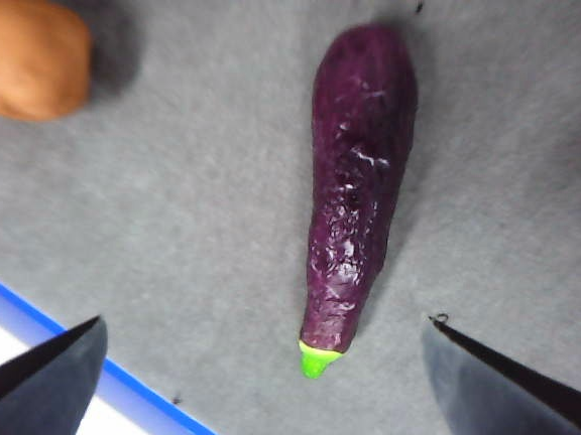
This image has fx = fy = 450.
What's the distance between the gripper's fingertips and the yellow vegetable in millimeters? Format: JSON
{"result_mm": 165}
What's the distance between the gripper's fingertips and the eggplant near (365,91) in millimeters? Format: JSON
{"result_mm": 102}
